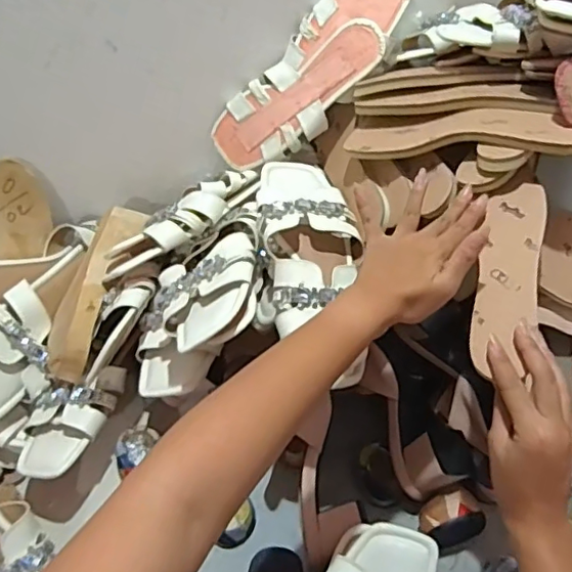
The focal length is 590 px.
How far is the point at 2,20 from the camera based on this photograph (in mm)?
593

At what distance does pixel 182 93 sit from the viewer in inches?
27.14

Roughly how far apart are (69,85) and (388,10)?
352 mm

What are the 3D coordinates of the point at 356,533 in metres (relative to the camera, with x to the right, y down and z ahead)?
(0.066, 0.225, 0.543)

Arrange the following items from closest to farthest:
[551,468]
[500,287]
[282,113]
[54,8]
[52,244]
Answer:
[551,468] < [500,287] < [54,8] < [282,113] < [52,244]

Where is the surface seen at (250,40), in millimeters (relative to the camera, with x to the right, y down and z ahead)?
(-38, -272, 654)

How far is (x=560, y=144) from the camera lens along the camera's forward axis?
0.481 m

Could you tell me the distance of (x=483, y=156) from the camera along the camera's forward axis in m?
0.516

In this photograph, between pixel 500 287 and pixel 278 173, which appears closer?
pixel 500 287

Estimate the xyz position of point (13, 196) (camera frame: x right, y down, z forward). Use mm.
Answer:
(-302, -101, 692)

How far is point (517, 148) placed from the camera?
1.638ft

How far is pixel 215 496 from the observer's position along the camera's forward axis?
1.099ft

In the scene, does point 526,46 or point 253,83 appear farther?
point 253,83

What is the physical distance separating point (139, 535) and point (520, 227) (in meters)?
0.377

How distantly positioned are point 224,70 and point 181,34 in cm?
6.0

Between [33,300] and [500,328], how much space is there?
48.6 cm

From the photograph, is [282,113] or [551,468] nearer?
[551,468]

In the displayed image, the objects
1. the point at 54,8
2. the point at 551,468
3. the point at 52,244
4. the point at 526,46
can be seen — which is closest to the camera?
the point at 551,468

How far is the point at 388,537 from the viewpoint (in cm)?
53.0

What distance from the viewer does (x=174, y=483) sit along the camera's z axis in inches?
12.68

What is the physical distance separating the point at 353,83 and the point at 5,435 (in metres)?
0.516

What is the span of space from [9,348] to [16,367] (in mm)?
22

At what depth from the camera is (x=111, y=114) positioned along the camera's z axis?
0.701m
